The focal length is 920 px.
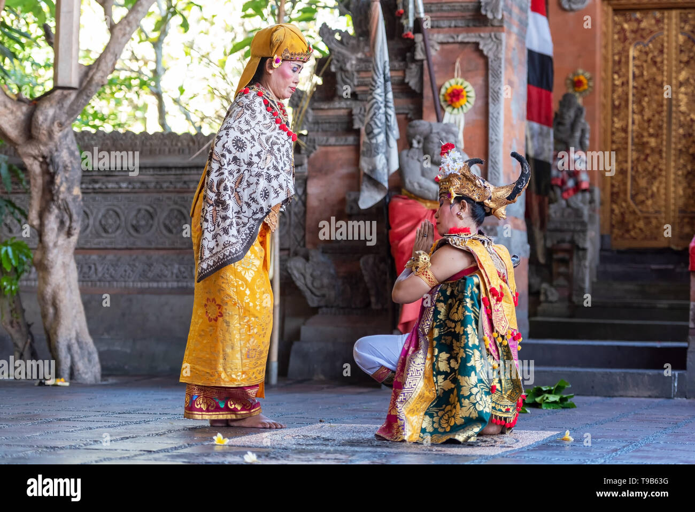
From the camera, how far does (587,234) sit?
398 inches

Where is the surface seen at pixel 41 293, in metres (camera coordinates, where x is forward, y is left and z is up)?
(7.52, 2.49, -0.31)

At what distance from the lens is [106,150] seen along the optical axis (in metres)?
9.27

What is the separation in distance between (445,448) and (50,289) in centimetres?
459

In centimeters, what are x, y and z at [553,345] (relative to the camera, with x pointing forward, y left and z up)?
(756, -169, -73)

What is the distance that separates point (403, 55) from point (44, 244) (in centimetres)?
355

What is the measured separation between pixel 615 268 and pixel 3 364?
21.8 ft

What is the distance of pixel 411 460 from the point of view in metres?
3.47

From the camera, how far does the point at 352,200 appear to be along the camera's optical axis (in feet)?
27.4

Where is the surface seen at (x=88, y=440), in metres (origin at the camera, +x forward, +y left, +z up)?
(4.08, 1.14, -0.81)

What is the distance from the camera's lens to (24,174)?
9289 millimetres

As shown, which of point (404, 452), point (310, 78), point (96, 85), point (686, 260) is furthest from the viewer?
point (686, 260)

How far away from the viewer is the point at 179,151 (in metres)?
9.09

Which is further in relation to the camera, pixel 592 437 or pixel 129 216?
pixel 129 216

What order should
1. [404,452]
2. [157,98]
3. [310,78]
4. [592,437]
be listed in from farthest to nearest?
[157,98] → [310,78] → [592,437] → [404,452]

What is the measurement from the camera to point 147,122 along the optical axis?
635 inches

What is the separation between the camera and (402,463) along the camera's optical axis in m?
3.33

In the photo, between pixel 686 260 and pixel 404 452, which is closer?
pixel 404 452

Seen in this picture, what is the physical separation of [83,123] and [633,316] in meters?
8.14

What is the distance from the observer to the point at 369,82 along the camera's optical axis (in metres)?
8.37

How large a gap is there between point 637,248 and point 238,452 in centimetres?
895

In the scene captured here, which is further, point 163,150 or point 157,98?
point 157,98

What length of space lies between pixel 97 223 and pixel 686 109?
731 centimetres
